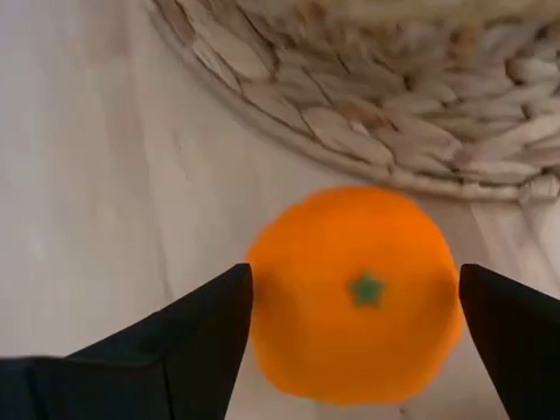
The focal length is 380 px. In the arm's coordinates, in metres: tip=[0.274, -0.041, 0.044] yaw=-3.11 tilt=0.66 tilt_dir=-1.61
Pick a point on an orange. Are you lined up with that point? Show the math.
Orange: at (357, 338)
Going straight down, the gripper lands at: (364, 276)
Offset right in the image ≈ -0.004 m
Offset up in the image ≈ -0.017 m
Image right, in the arm's axes = (cos(yaw), sin(yaw)) = (cos(-3.11), sin(-3.11)) = (-1.000, -0.032)
Image up, in the arm's axes = (-sin(yaw), cos(yaw)) = (0.032, -1.000)
Move = offset right × image right + offset up × image up = -0.004 × (-1.000, -0.032) + (-0.017) × (0.032, -1.000) = (0.003, 0.017) m
Target = tip + move = (0.274, -0.041) + (0.003, 0.017) = (0.277, -0.024) m
Distance to move = √(0.003² + 0.017²) = 0.017 m
Lined up (within 0.02 m)? 0.017 < 0.02, so yes
